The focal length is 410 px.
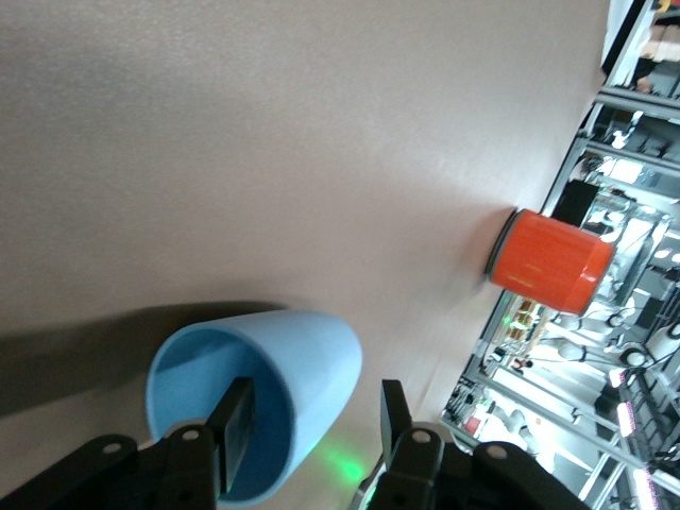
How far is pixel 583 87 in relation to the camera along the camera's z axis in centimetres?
101.7

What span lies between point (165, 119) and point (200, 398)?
0.14 metres

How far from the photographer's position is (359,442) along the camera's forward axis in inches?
23.73

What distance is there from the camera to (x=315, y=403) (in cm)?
17.9

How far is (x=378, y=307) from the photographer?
421mm

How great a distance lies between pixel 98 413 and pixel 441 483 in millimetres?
148

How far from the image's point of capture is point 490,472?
10.1cm

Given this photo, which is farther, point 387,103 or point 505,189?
point 505,189

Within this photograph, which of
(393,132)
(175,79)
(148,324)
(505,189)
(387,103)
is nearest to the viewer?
(175,79)

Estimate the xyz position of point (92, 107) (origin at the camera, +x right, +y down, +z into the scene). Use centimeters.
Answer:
(-7.6, -4.6, 12.4)

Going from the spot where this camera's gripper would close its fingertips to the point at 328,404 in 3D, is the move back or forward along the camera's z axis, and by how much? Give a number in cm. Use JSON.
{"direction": "forward", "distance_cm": 3.1}

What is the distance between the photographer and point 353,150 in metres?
0.26

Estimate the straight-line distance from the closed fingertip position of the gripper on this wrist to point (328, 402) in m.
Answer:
0.03

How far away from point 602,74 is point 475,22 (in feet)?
3.83

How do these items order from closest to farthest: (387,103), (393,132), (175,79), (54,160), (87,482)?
(87,482) < (54,160) < (175,79) < (387,103) < (393,132)

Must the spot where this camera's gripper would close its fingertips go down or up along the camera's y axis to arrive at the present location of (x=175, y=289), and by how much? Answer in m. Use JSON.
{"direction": "up", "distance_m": 0.049}

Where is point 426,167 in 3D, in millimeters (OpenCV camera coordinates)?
(75, -83, 371)

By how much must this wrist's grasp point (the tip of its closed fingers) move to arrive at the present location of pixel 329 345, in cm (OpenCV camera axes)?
(0.3, -1.7, 5.2)

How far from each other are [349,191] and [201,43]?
0.14m

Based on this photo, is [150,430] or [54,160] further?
[150,430]

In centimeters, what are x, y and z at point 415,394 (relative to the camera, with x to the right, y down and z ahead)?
(14.7, 27.4, 83.4)

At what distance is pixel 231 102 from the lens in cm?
16.6

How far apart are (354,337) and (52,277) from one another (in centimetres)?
16.5

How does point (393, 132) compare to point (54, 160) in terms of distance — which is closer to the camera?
point (54, 160)

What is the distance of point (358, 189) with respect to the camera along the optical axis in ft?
0.93

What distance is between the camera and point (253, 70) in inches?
6.62

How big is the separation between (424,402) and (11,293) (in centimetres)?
96.3
